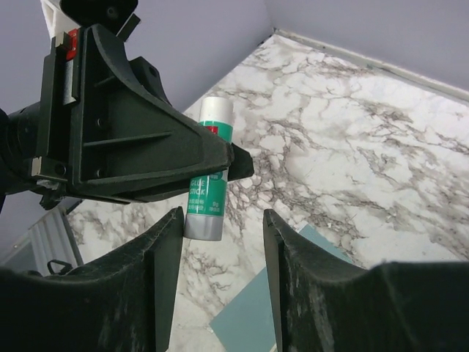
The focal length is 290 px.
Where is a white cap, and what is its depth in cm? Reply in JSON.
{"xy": [217, 109], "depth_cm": 14.7}
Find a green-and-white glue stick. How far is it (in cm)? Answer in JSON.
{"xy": [207, 191], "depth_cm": 14.0}
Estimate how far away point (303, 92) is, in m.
0.616
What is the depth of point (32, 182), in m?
0.202
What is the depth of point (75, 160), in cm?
14.9
